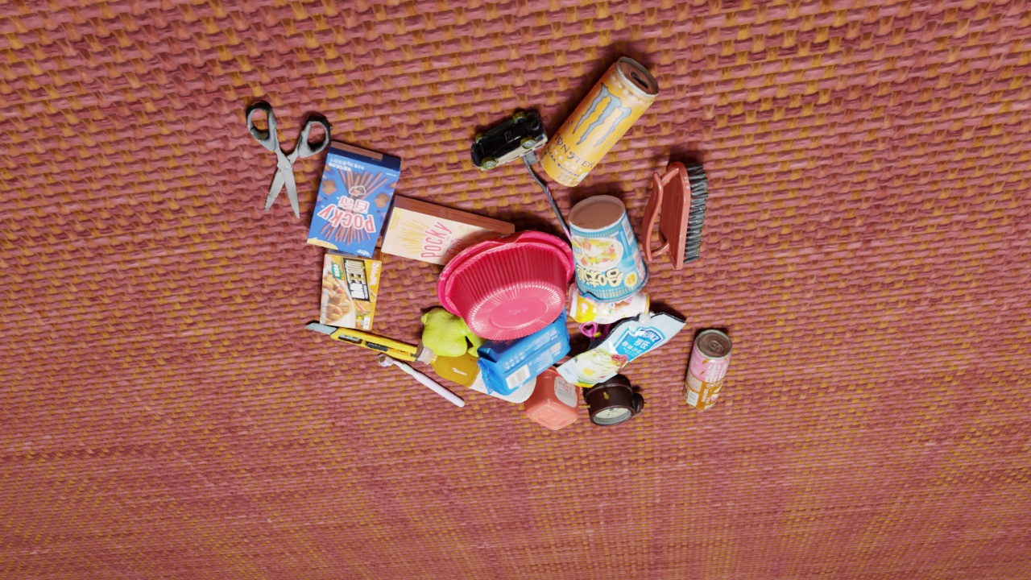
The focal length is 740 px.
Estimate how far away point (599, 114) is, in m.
0.773
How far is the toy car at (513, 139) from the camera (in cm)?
83.0
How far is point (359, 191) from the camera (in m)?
0.893
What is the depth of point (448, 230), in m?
0.940
